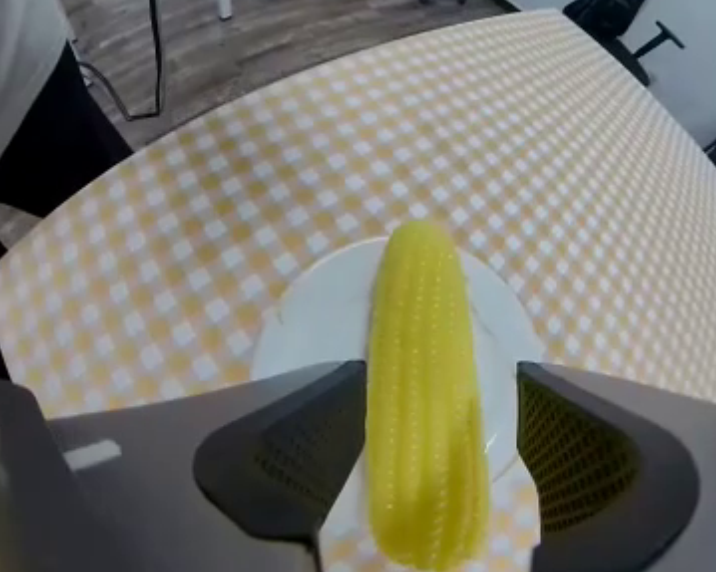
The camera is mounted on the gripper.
Estimate the distance that separates the surface at (326,220) and the white plate at (302,313). Use inches. Digits only.
2.2
Tell me the distance between the surface at (645,309) and the surface at (182,256). Use inches. Digits only.
13.6
Check whether the distance from the camera to the surface at (645,309) exceeds 5 inches.
yes
What is the depth value of the white plate at (302,313)? Use inches. Digits only.
6.5
The surface at (326,220) is how far from the camera? Use inches. Digits only.
7.2
Compare the depth of the surface at (182,256) and the surface at (475,30). Which is farther?
surface at (475,30)
So how far is the surface at (258,134) from the surface at (352,278)? Use inches. Digits only.
4.6
